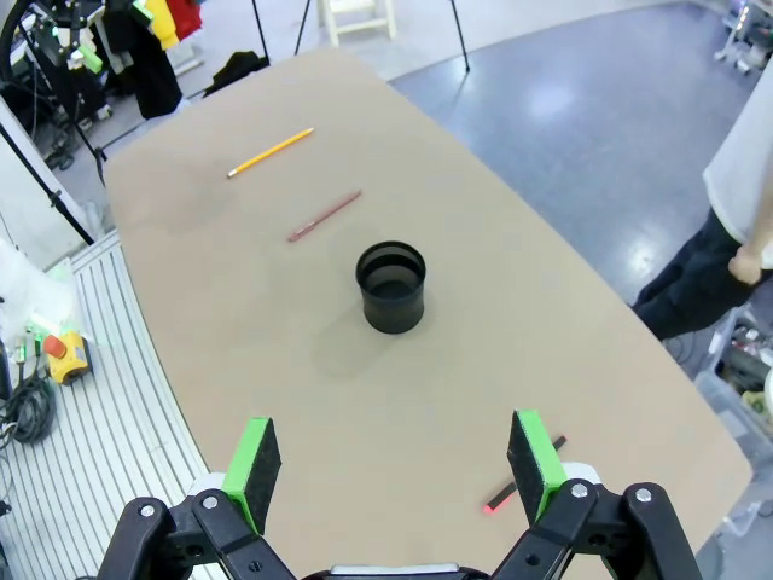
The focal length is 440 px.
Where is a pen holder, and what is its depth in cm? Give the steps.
Pixel: (390, 271)
Edge pixels: (390, 242), (390, 332)
Apparent size = 332 − 242 = 90 px
Physical size ≈ 11.6 cm
Distance from the camera = focal length × physical size / apparent size = 440 × 11.6 / 90 = 56.7 cm
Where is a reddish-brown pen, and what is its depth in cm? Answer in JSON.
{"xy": [350, 198], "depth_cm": 69.1}
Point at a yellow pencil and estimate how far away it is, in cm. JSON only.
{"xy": [304, 133], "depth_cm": 76.7}
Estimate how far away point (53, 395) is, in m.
0.69
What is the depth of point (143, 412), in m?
0.68
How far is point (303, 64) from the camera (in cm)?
88.7
